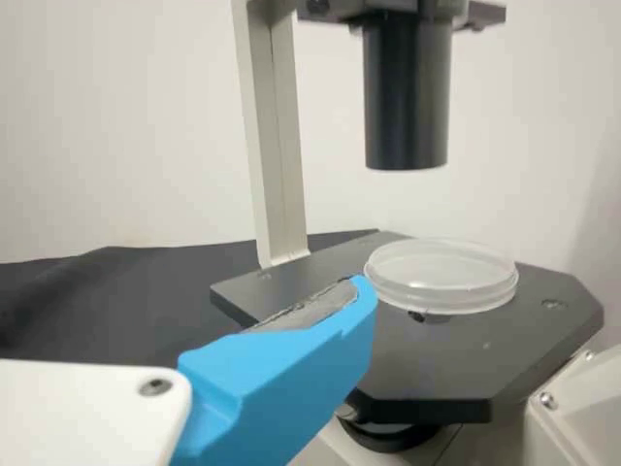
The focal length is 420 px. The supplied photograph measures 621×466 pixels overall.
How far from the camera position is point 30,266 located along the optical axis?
2.957 ft

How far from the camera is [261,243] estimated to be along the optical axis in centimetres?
34.3

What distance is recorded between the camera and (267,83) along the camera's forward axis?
1.030 ft

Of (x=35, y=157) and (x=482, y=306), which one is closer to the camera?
(x=482, y=306)

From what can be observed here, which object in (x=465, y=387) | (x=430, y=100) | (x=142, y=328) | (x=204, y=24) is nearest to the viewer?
(x=465, y=387)

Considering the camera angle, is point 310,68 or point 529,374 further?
point 310,68

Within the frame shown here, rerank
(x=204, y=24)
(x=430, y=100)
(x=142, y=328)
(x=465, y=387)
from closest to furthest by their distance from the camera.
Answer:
(x=465, y=387) < (x=430, y=100) < (x=142, y=328) < (x=204, y=24)

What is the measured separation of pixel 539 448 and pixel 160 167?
86.2 centimetres

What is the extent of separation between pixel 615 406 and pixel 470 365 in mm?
50

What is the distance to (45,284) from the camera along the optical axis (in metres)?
0.663

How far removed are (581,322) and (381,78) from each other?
15.3cm

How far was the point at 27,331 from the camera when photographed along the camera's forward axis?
1.853 ft

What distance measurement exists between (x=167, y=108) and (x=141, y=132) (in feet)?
0.247

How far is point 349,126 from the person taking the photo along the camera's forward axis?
0.770 m

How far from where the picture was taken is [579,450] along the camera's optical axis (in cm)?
15.8

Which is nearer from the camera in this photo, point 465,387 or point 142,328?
point 465,387

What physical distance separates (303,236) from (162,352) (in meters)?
0.282

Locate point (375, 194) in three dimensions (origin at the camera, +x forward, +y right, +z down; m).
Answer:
(0.807, 0.133, -0.075)

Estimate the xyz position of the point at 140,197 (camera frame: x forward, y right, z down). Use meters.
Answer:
(0.914, -0.358, -0.078)

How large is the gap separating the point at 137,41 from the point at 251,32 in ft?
2.097

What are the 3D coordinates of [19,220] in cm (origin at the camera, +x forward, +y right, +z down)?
(92.1, -61.8, -2.8)

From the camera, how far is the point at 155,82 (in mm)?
846

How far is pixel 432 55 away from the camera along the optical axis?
0.698 ft
